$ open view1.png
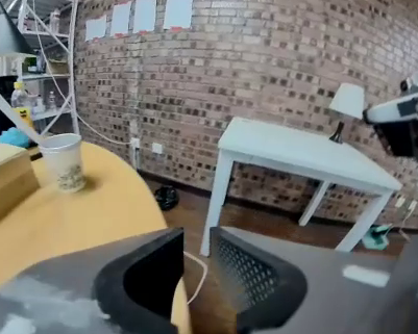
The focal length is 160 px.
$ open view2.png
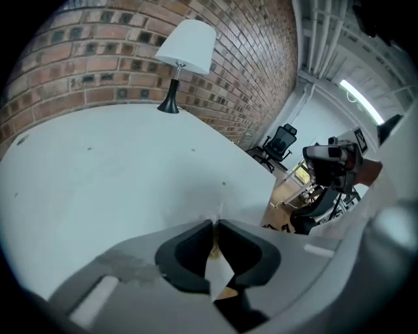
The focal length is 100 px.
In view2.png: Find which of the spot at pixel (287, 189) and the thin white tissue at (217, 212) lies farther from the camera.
the spot at pixel (287, 189)
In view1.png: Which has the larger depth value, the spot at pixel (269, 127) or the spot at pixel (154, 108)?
the spot at pixel (154, 108)
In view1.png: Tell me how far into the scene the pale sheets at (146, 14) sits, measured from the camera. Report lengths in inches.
around 33.1 inches
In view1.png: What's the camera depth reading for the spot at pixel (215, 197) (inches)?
around 27.8 inches
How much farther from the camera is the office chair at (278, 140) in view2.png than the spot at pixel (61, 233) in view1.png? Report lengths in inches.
73.5 inches
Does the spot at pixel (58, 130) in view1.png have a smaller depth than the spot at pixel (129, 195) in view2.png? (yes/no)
no
